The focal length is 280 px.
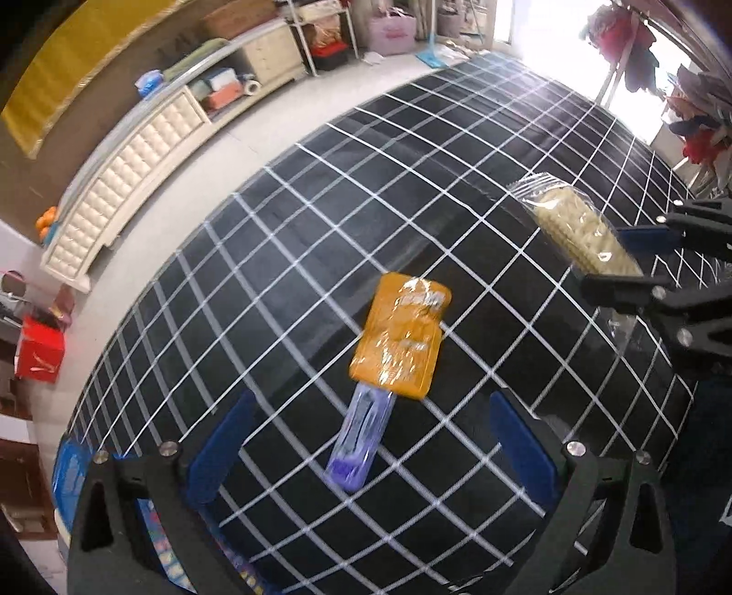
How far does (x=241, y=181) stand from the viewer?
89.5 centimetres

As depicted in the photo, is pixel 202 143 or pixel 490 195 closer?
pixel 490 195

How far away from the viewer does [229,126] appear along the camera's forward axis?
3.397 feet

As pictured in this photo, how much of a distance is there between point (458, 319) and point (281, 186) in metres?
0.228

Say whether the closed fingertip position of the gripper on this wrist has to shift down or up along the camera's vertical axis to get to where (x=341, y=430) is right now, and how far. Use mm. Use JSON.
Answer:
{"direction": "down", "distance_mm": 53}

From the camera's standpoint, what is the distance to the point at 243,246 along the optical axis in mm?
260

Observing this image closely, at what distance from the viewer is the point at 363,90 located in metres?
0.973

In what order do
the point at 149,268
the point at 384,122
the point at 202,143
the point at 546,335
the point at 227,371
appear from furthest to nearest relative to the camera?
the point at 202,143, the point at 149,268, the point at 384,122, the point at 227,371, the point at 546,335

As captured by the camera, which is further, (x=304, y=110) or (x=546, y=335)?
(x=304, y=110)

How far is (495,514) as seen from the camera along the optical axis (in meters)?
0.155

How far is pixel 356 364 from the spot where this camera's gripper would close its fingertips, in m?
0.071

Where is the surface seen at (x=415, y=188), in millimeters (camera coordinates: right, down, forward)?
(43, -113, 251)

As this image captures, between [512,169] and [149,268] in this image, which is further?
[149,268]

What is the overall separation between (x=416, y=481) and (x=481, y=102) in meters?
0.439

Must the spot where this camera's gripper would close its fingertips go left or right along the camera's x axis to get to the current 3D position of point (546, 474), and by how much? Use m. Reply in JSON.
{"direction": "right", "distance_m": 0.051}

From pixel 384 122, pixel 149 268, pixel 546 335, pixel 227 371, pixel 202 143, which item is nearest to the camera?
pixel 546 335

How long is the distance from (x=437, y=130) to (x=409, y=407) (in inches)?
11.58

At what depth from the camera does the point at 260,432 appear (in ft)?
0.660

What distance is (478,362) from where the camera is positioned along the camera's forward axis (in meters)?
0.195

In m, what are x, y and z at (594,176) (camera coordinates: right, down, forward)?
(0.269, -0.157, 0.230)

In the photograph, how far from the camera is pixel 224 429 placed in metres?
0.077

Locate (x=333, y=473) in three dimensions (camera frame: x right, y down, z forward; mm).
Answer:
(-27, 119, 175)

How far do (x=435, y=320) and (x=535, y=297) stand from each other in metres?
0.089

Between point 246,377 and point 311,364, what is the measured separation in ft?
0.202

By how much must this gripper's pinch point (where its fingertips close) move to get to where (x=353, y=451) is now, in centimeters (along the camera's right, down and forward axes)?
(-1.2, 6.7, 4.8)

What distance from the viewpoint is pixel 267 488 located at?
0.184 m

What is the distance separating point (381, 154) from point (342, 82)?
118.5cm
